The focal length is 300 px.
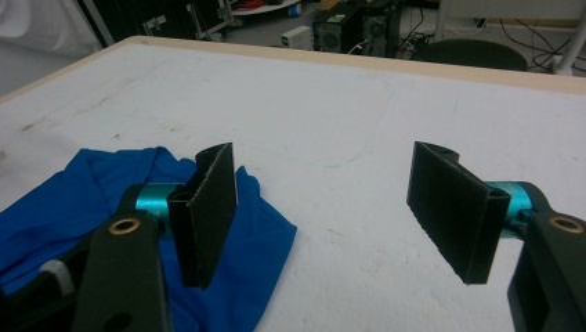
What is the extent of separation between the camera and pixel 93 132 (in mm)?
398

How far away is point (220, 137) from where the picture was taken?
34.7 cm

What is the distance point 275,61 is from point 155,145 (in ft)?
0.77

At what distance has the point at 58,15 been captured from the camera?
1.65 meters

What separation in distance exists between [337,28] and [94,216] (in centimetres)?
160.8

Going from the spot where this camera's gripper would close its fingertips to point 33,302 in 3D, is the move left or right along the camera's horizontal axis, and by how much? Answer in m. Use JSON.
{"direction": "left", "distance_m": 0.060}

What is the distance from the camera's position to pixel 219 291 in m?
0.20

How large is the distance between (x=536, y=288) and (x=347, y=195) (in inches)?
7.71

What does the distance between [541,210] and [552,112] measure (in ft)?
1.02

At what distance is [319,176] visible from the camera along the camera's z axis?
279 millimetres

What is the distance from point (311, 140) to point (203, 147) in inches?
4.78

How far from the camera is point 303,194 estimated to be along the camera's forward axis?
0.871 feet

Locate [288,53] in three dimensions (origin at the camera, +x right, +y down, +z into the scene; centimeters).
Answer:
(-0.7, -18.7, 50.0)

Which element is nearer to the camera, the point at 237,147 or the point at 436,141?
the point at 436,141

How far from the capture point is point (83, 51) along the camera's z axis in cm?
180.5

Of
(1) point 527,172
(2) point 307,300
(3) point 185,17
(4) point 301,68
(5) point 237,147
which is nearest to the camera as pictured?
(2) point 307,300

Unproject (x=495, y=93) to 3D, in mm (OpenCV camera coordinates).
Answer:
(230, -82, 338)

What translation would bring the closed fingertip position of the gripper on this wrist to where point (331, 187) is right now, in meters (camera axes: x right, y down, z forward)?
(0.025, 0.013, 0.155)

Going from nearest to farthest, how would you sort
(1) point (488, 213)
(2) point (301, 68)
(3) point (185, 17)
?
(1) point (488, 213) < (2) point (301, 68) < (3) point (185, 17)

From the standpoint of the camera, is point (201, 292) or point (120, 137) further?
point (120, 137)

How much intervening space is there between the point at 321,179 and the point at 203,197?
20.4 centimetres

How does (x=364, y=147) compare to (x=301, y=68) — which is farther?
(x=301, y=68)

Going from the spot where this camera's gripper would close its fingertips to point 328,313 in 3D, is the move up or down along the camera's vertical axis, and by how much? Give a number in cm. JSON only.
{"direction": "down", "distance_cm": 8.7}

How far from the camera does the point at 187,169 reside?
0.964 feet

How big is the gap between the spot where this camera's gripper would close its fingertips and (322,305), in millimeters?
118

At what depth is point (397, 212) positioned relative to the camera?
0.782 feet

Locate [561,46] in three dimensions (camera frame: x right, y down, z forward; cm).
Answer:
(150.3, -66.5, 166.9)
